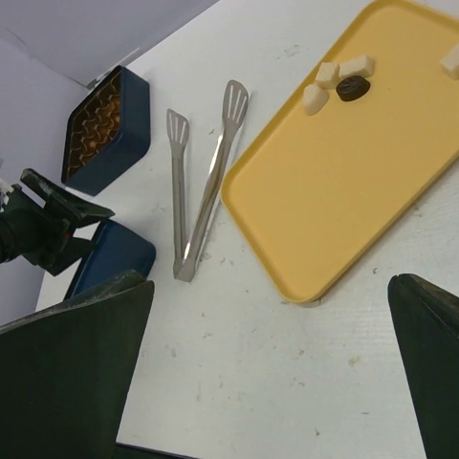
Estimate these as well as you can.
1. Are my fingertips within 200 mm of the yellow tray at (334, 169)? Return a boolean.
false
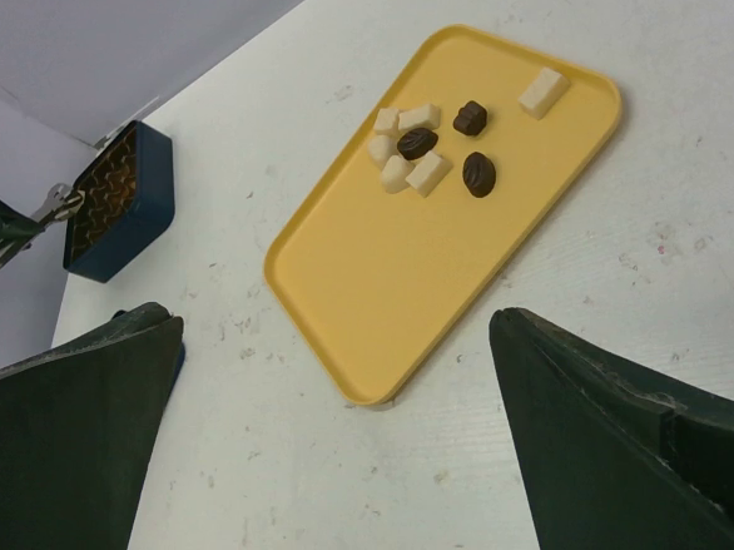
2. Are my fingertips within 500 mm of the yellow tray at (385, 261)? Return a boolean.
true
